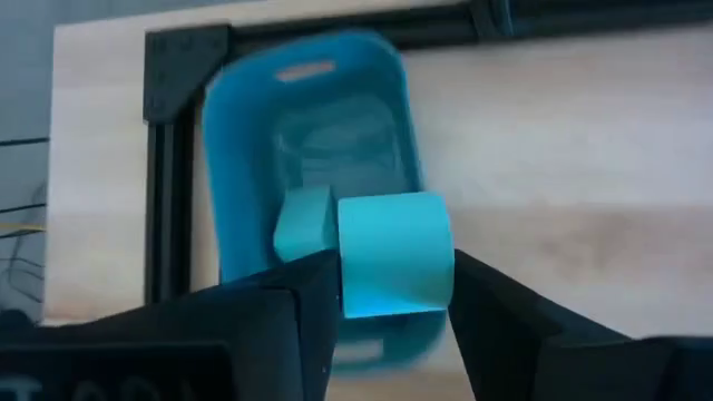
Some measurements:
distance the light cyan cube at [397, 251] to the teal tray at [223, 123] (cm): 14.6
depth of the teal tray at [223, 123] (cm): 19.9
depth of pixel [138, 54] (cm): 26.7
nearer item, the light cyan cube at [397, 251] vs pixel [448, 84]: light cyan cube at [397, 251]
nearest to cam (pixel [177, 146]|pixel [502, 292]): pixel [502, 292]
pixel [224, 167] distance to camera (cm): 20.1
pixel [95, 119] depth estimate (cm): 27.2
measured depth of pixel [125, 202] (cm): 26.4
